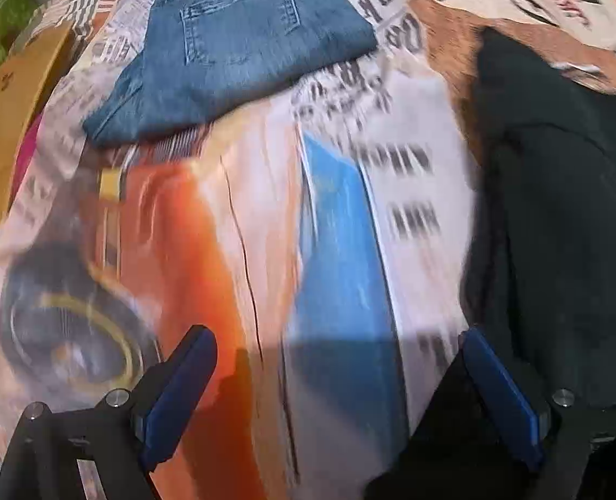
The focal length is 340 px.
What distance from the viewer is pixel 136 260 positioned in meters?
0.21

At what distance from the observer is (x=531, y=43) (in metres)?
0.21

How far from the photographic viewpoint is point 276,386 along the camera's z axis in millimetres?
140

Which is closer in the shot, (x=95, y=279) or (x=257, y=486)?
(x=257, y=486)

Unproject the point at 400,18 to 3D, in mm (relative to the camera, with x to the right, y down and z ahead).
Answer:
(70, -187, 215)

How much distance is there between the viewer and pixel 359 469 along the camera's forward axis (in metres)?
0.10

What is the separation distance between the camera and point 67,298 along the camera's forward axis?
0.19m

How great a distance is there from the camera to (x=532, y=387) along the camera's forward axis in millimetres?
65

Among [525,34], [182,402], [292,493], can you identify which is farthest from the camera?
[525,34]

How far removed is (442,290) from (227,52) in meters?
0.26

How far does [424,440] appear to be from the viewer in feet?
0.32

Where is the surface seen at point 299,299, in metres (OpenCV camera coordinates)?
(-0.004, 0.022, 0.145)

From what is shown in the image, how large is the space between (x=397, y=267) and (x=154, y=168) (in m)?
0.19

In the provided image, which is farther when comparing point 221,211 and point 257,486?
point 221,211

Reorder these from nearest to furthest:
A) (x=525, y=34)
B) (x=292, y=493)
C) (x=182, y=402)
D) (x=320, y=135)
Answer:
(x=182, y=402)
(x=292, y=493)
(x=320, y=135)
(x=525, y=34)

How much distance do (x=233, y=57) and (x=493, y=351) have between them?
28.0cm

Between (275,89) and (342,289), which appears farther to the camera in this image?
(275,89)

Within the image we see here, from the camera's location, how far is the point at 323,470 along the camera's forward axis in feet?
0.36

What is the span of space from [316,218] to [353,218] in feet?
0.07

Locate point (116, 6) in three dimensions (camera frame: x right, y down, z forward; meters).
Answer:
(-0.304, -0.362, 0.345)

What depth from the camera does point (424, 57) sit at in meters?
0.19

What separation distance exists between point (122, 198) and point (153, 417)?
0.656 feet

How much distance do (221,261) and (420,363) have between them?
125 millimetres
